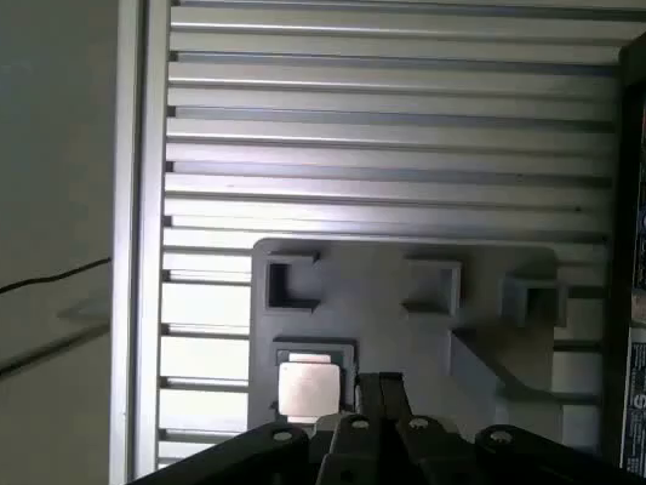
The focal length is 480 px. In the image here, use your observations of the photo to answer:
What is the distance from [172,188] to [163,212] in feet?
0.064

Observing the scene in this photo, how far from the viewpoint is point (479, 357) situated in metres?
0.268

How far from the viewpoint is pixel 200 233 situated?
0.352 m

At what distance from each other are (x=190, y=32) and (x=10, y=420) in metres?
1.290

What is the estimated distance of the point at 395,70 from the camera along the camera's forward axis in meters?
0.340

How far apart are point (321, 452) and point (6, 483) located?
1520 millimetres

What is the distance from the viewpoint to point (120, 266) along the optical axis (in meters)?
0.355

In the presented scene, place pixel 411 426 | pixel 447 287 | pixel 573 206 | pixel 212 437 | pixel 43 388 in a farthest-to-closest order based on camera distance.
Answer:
pixel 43 388 > pixel 212 437 > pixel 573 206 > pixel 447 287 > pixel 411 426

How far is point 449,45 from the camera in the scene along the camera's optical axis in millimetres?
337

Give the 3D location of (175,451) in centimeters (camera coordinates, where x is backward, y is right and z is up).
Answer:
(-35.8, -11.0, -15.6)

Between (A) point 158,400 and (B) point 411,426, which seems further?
(A) point 158,400

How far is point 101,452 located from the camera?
1.235 metres

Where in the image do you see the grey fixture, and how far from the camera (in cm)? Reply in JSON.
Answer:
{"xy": [365, 278], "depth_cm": 33.9}

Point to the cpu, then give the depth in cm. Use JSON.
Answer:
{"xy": [307, 389], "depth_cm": 32.9}

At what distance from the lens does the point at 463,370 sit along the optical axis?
0.974ft

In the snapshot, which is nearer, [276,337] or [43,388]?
[276,337]

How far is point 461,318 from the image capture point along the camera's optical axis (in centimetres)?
33.6

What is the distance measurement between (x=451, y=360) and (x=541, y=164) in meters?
0.154

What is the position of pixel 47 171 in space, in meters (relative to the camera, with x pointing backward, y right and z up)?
(-1.203, -0.680, 0.175)
